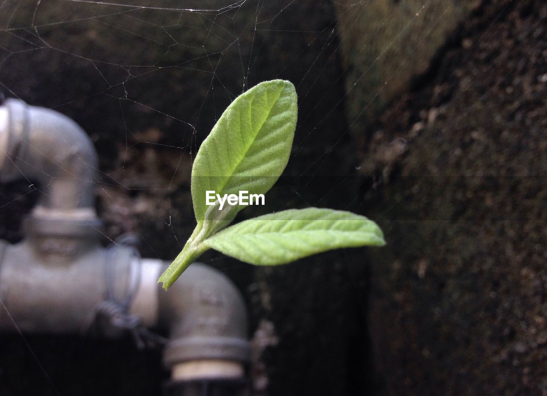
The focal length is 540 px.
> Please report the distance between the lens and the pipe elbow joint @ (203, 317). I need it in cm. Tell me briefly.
It's 18.4 cm away.
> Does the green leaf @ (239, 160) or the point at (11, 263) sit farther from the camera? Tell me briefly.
the point at (11, 263)
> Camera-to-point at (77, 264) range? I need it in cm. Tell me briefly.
Roughly 16.6 cm.
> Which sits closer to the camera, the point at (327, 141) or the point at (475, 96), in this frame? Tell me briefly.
I'd say the point at (475, 96).
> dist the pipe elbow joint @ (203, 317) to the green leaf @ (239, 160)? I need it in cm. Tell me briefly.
They're about 10.5 cm apart.
